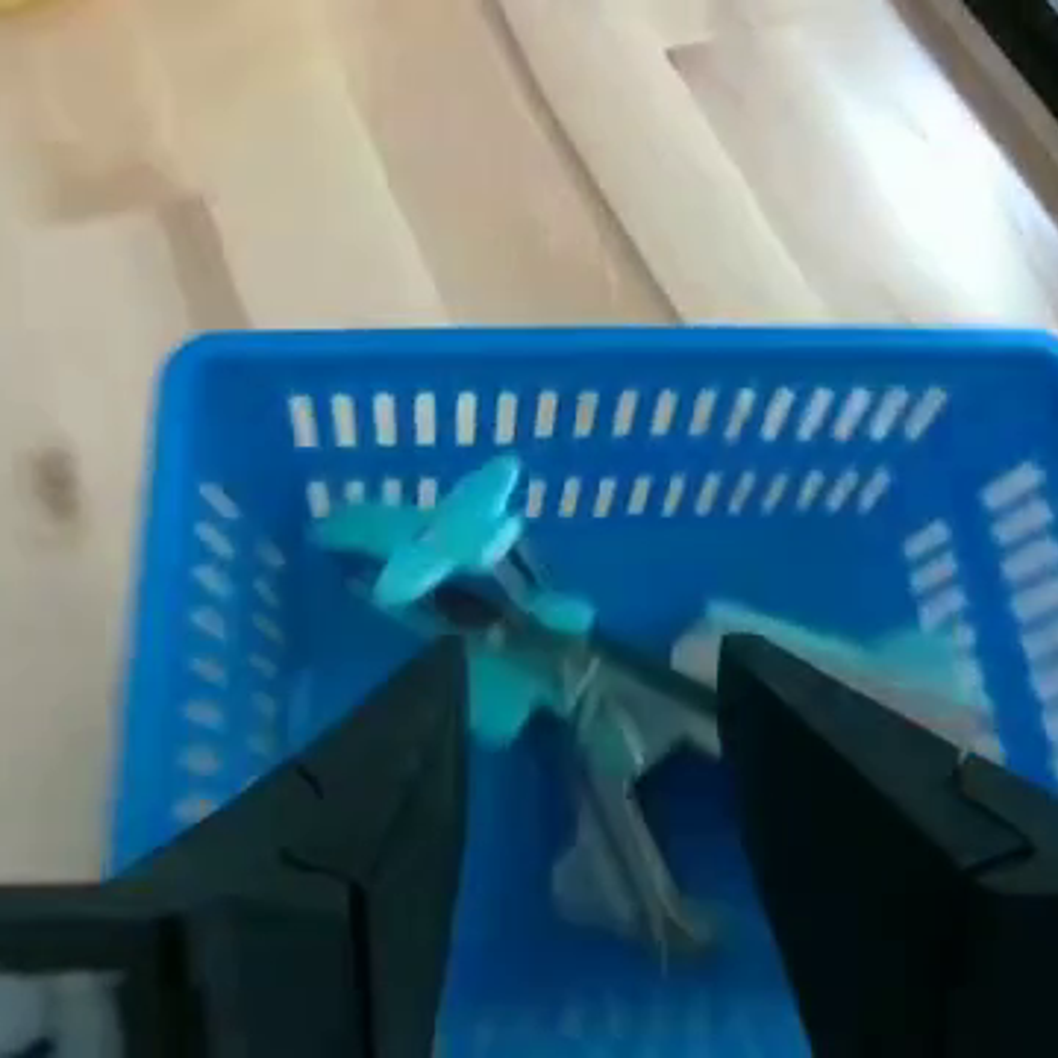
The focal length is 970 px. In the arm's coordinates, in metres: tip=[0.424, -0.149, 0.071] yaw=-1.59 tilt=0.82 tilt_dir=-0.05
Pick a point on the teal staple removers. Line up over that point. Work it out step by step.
Teal staple removers: at (465, 524)
Spot straight below the gripper: (573, 795)
Error right in the picture: about -0.020 m
Error up in the picture: about 0.035 m
Picture right, in the arm's axes = (cos(yaw), sin(yaw)) = (cos(-1.59), sin(-1.59)) = (-0.019, -1.000)
Picture up, in the arm's axes = (-sin(yaw), cos(yaw)) = (1.000, -0.019)
Move = error right * picture right + error up * picture up = -0.020 * (-0.019, -1.000) + 0.035 * (1.000, -0.019) = (0.035, 0.019) m
Goal = tip + move = (0.424, -0.149) + (0.035, 0.019) = (0.459, -0.130) m
Length of the move = sqrt(0.035^2 + 0.019^2) = 0.040 m
Lined up before the move (within 0.02 m)? 0.040 >= 0.02, so no
